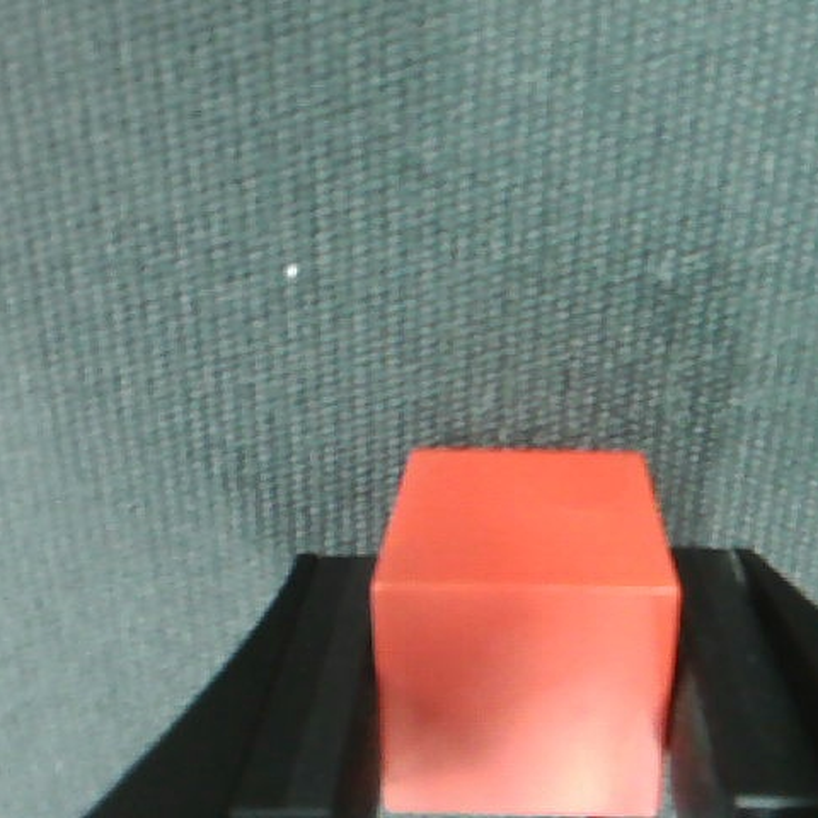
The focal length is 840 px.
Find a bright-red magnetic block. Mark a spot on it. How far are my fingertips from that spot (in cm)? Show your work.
Where the fingertips would meet: at (514, 592), depth: about 12.0 cm
Bright-red magnetic block: at (527, 597), depth: about 9.2 cm
Ahead = object depth - fingertip depth = 9.2 - 12.0 = -2.8 cm
Right of the fingertips: about 0.1 cm
Down from the fingertips: about -0.7 cm
Straight-line distance = sqrt(ahead^2 + right^2 + down^2) = sqrt((-2.8)^2 + 0.1^2 + (-0.7)^2) = 2.9 cm
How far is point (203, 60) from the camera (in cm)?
11.4
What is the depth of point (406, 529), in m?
0.100
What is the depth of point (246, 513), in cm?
13.5
